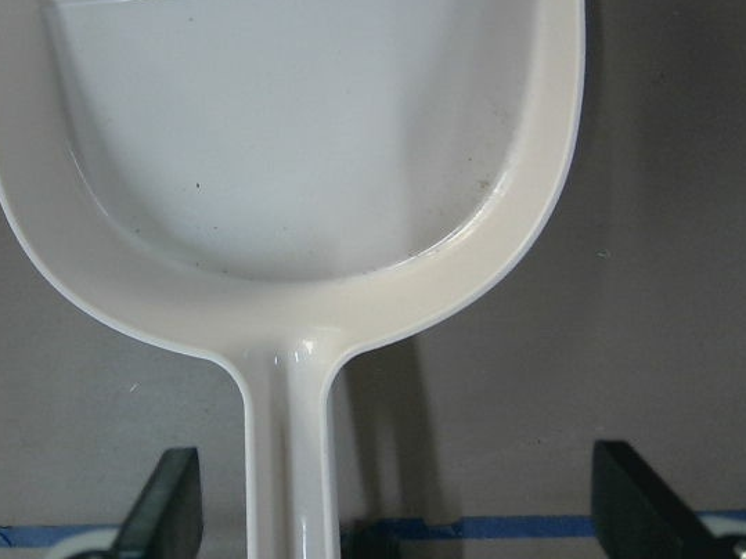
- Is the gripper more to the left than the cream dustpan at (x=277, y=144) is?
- no
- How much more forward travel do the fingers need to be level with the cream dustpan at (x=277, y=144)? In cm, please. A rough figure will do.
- 12 cm
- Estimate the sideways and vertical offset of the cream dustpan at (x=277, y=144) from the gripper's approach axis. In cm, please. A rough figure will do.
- left: 4 cm / up: 8 cm
